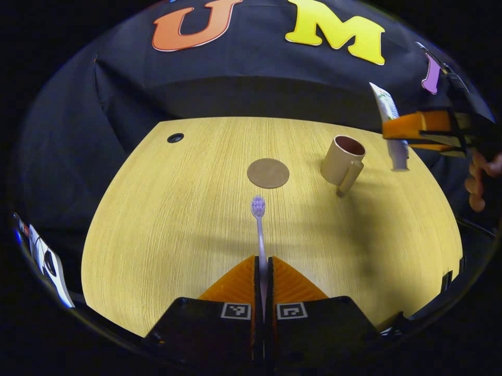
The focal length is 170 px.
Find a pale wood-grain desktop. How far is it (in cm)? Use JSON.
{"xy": [183, 234], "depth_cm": 25.5}
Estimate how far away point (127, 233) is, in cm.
23.3
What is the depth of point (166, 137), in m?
0.418
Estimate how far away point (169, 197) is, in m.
0.296
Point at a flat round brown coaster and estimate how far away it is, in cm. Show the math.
Position in the image: (267, 173)
Edge pixels: (247, 173), (289, 173)
Apparent span = 289 − 247 = 42 px
True span ≈ 9.1 cm
Depth = focal length × true span / apparent span = 170 × 9.1 / 42 = 36.8 cm
